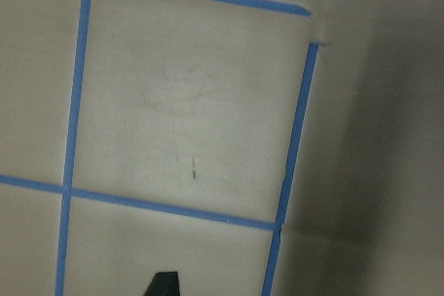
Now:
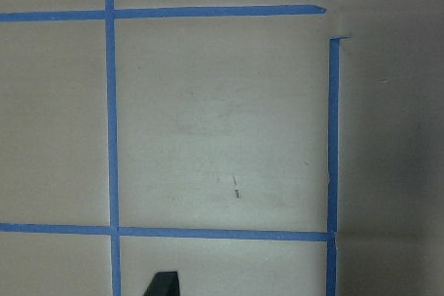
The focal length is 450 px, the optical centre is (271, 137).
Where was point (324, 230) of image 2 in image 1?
[273, 220]
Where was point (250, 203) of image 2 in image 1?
[205, 187]
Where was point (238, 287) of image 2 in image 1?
[181, 261]
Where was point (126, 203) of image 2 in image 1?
[82, 166]
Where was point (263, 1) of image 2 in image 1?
out of view
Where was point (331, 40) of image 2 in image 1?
[310, 44]
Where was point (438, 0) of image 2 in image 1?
[421, 24]
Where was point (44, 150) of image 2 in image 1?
[3, 100]
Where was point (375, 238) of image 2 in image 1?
[317, 237]
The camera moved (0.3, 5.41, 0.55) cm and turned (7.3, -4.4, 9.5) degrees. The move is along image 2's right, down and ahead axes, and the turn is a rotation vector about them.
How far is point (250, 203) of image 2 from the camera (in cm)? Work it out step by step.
Match in image 1: (205, 187)
Lens distortion: small
Without the rotation = (205, 187) rotated by (-7.3, 4.4, -9.5) degrees = (253, 253)
Parallax in y = 253 - 203 = 50 px
Pixels from centre = 253 - 137 = 116 px
Depth = (focal length * move down - pixels from centre * move ahead) / parallax = (450 * 5.41 - 116 * 0.55) / 50 = (2434.5 - 63.8) / 50 = 2370.7 / 50 = 47.4 cm
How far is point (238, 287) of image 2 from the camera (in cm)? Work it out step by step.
Match in image 1: (181, 261)
Lens distortion: small
Without the rotation = (181, 261) rotated by (-7.3, 4.4, -9.5) degrees = (240, 334)
Parallax in y = 334 - 287 = 47 px
Pixels from centre = 334 - 137 = 197 px
Depth = (focal length * move down - pixels from centre * move ahead) / parallax = (450 * 5.41 - 197 * 0.55) / 47 = (2434.5 - 108.35) / 47 = 2326.15 / 47 = 49.5 cm
